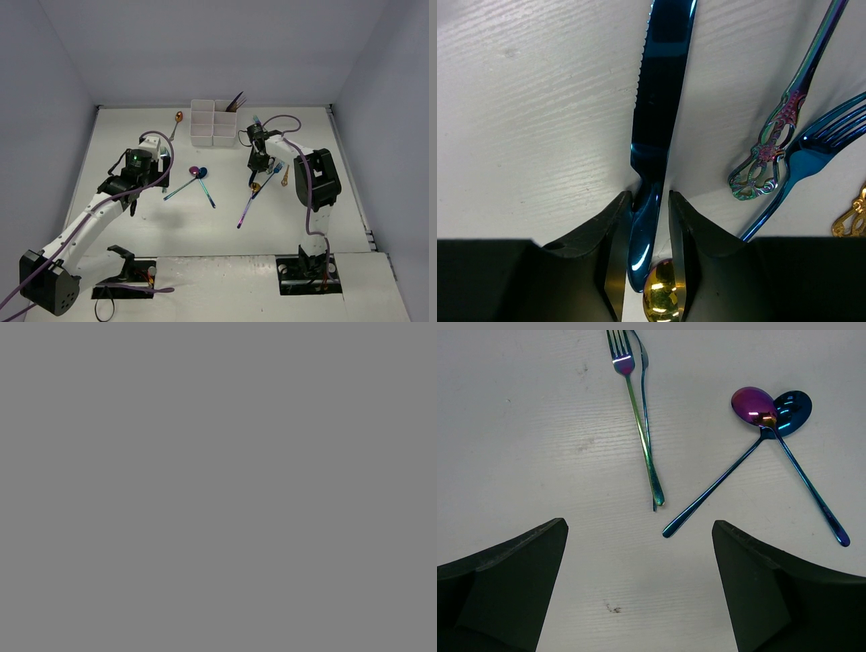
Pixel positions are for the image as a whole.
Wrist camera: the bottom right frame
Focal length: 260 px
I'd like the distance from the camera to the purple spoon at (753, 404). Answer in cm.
27.3 cm

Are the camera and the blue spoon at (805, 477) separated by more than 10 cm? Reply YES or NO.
YES

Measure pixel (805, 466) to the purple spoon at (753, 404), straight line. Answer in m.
0.091 m

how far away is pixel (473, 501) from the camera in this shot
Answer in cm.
30.0 cm

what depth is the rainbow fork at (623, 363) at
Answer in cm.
28.8 cm

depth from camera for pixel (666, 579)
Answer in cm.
29.3 cm

